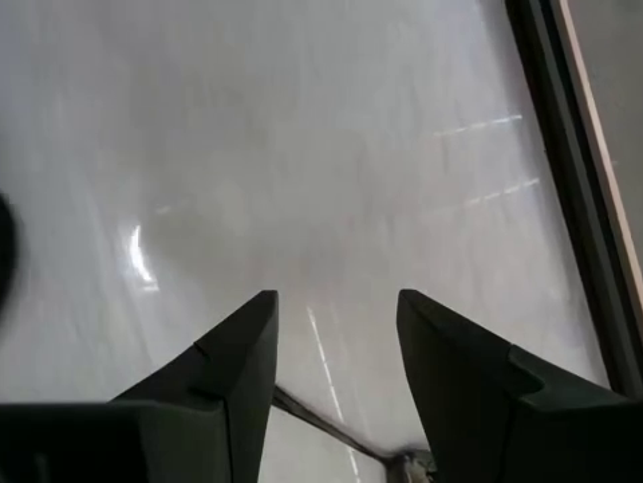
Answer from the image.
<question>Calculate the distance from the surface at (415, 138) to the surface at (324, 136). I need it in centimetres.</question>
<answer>5.5 centimetres</answer>
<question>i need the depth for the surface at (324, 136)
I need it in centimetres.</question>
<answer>25.4 centimetres</answer>
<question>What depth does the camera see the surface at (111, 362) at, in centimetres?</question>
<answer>23.6 centimetres</answer>
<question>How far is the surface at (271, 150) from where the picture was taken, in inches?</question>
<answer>9.8 inches</answer>
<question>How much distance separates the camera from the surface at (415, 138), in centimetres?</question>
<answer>26.3 centimetres</answer>
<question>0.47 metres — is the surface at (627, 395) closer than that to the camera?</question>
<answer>yes</answer>
